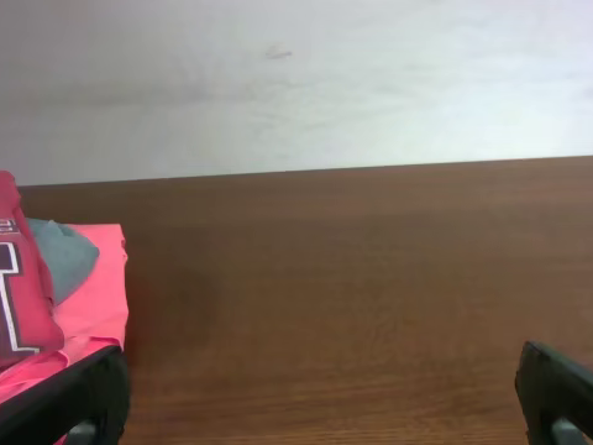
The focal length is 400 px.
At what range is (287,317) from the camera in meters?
0.35

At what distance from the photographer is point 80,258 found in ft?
1.08

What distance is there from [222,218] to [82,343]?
250mm

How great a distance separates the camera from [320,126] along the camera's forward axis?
0.59m

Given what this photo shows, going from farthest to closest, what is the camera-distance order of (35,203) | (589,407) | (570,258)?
(35,203) > (570,258) > (589,407)

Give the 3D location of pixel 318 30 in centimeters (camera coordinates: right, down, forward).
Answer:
(2.9, -25.4, 52.8)

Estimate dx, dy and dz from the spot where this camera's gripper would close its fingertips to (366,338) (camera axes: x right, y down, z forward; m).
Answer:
(0.051, 0.059, 0.225)

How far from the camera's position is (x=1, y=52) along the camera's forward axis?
0.56m

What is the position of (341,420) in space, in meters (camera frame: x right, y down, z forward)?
(0.030, 0.131, 0.261)

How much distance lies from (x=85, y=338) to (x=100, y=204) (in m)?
0.33

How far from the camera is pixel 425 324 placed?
1.075 ft

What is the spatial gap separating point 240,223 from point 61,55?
0.34m

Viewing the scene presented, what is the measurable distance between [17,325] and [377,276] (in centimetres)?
28.2

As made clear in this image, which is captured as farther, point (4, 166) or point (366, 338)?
point (4, 166)

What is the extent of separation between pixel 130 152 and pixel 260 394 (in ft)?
1.52

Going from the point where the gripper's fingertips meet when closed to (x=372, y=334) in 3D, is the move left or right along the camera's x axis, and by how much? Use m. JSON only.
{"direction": "right", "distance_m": 0.056}

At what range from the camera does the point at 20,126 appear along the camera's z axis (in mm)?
606

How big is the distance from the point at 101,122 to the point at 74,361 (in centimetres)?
42.6

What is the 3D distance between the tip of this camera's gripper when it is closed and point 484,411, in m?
0.22

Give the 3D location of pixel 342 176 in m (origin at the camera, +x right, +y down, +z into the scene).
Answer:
(0.070, -0.069, 0.599)

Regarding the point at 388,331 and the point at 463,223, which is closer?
the point at 388,331

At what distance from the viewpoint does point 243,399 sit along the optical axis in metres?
0.28

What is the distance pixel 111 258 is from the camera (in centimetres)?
37.6

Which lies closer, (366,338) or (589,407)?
(589,407)

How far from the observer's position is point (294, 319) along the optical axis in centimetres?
34.8

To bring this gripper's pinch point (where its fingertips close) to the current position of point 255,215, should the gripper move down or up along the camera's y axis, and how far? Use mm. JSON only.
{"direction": "up", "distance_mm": 42}

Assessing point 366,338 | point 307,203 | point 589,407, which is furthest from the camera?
point 307,203
